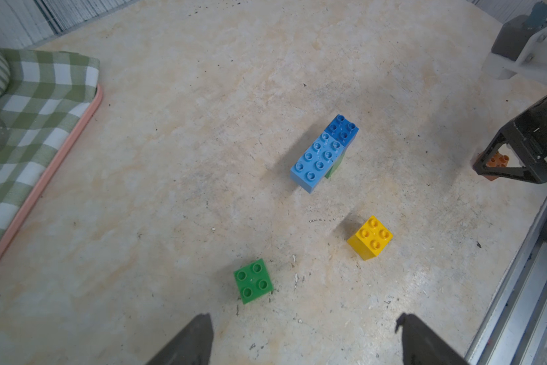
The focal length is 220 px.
the green brick at (x=250, y=276) forward offset from the gripper tips along the gripper's axis	4 inches
the green brick at (x=250, y=276) left-right relation to gripper	left
tool tip to the yellow brick at (x=370, y=240)	7 inches
